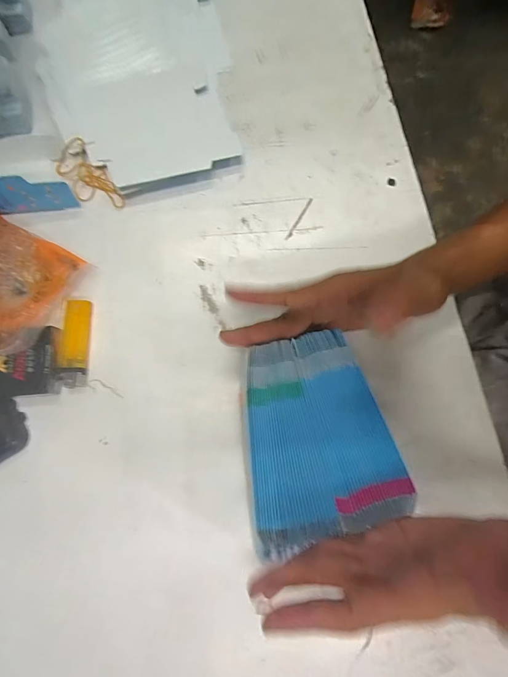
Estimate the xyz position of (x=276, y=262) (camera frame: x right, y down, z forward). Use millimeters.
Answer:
(22, -76, 346)

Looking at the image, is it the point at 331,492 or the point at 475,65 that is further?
the point at 475,65

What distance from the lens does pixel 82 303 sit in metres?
0.33

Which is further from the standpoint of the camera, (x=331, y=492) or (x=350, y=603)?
(x=331, y=492)

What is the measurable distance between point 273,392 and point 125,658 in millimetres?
247

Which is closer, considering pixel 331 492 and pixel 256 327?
pixel 331 492

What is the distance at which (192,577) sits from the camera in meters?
0.29

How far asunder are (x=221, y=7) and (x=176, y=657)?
0.64m

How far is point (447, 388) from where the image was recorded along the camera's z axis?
0.32 meters

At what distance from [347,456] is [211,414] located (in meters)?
0.12

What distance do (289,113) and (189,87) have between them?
11.0 cm

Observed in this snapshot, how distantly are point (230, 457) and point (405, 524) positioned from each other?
0.474 ft

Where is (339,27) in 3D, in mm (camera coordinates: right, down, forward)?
(95, -347, 389)

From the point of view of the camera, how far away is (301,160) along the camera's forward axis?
0.36 meters

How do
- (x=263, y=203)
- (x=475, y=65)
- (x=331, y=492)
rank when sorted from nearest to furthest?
(x=331, y=492) < (x=263, y=203) < (x=475, y=65)

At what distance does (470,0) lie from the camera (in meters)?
1.15

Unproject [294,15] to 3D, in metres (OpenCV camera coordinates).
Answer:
(0.045, -0.362, 0.391)

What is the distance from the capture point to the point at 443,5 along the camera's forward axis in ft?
3.79

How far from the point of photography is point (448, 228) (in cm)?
105.5

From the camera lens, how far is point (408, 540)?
227 mm

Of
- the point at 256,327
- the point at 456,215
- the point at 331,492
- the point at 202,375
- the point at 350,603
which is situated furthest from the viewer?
the point at 456,215

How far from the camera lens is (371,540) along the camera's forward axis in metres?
0.23

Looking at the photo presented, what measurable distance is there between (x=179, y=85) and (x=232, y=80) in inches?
2.26
